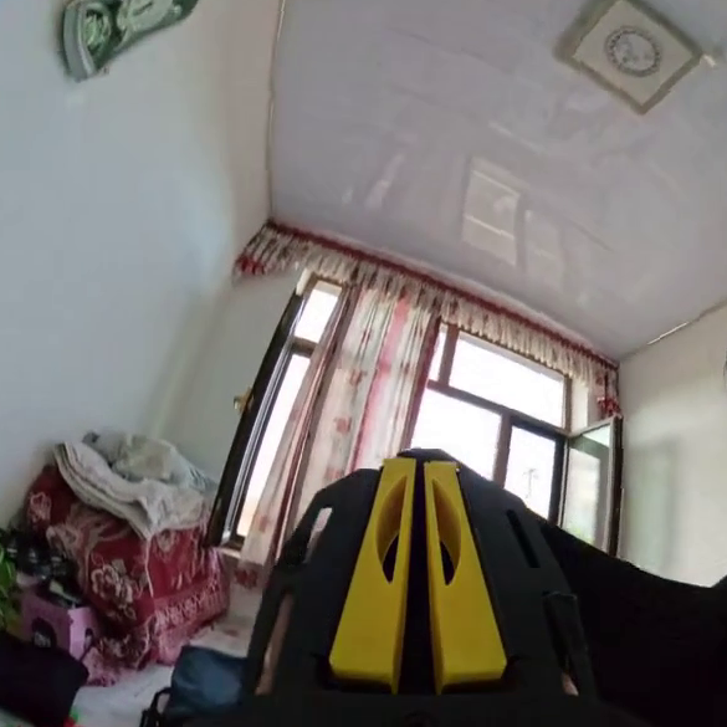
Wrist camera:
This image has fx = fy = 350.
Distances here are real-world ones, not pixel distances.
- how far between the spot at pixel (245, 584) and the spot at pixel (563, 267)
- 327.6cm
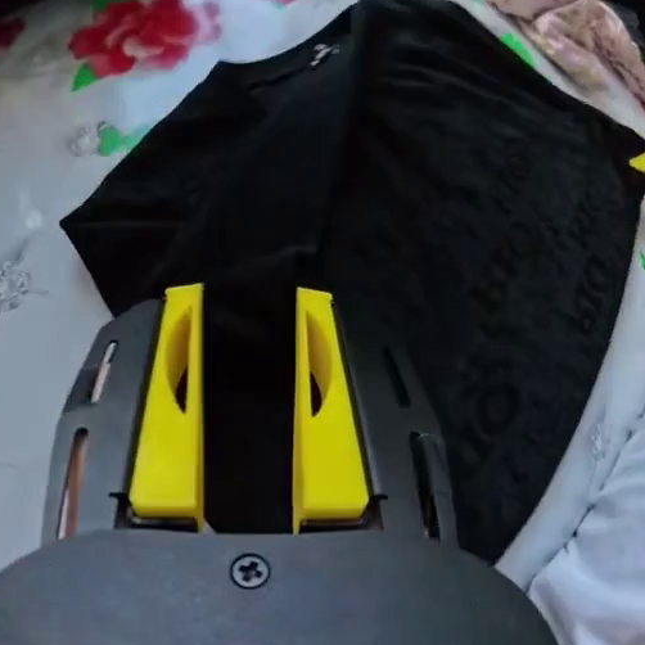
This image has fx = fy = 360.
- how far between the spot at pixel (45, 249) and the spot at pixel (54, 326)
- 5.9cm
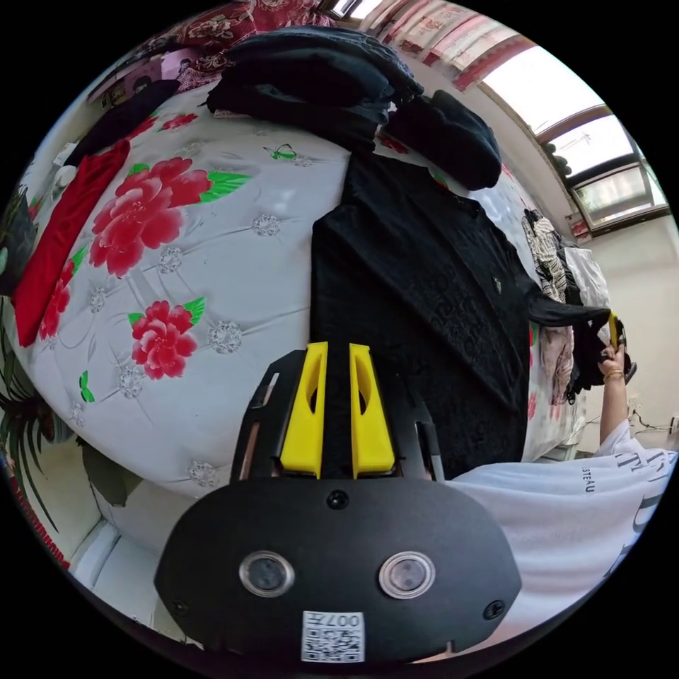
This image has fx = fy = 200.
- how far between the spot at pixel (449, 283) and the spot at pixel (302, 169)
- 32.2cm
